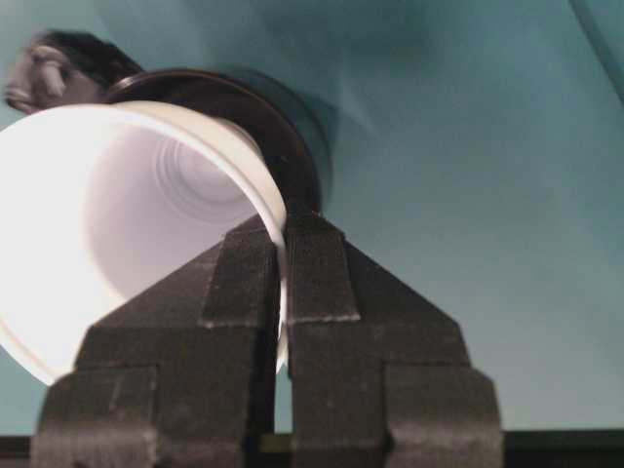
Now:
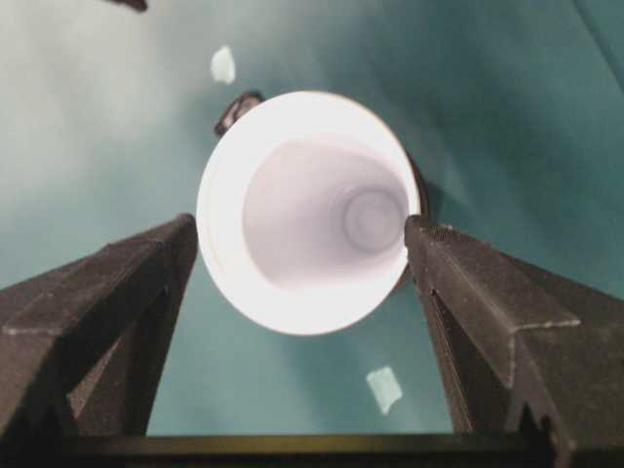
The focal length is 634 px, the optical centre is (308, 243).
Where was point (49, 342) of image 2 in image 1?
on the gripper
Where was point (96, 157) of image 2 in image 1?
out of view
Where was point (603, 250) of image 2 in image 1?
[526, 168]
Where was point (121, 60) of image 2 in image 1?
out of view
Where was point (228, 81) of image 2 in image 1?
out of view
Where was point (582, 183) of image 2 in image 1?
[501, 87]
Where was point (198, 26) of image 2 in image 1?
out of view
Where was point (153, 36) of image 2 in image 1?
out of view
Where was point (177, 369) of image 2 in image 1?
hidden
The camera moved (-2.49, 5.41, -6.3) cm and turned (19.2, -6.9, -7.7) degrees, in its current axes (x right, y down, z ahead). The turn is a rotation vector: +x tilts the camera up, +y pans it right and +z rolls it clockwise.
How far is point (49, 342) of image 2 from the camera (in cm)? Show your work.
Match in image 1: it moves with the camera, so can't triangulate
Depth ≈ 8.2 cm
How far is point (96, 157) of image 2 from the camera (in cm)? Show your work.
Match in image 1: out of view, so can't triangulate
Depth ≈ 31.8 cm
